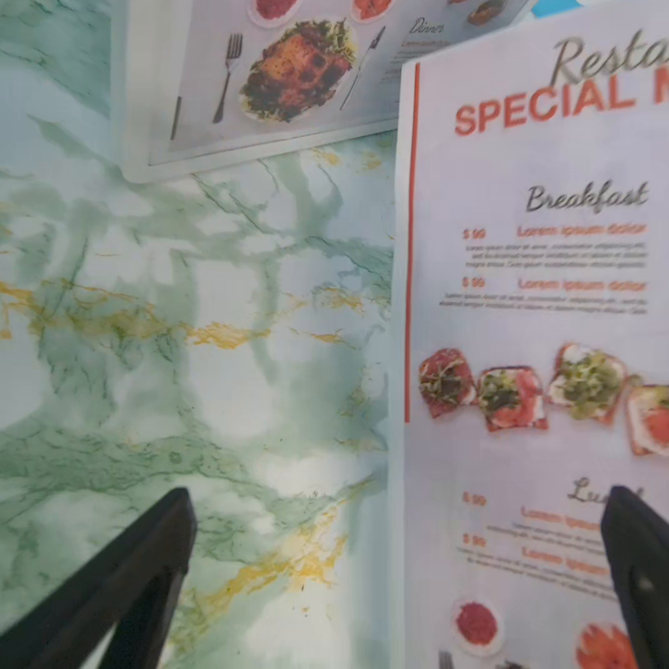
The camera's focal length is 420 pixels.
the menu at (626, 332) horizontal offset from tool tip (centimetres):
right: 9
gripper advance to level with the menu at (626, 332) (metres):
0.07
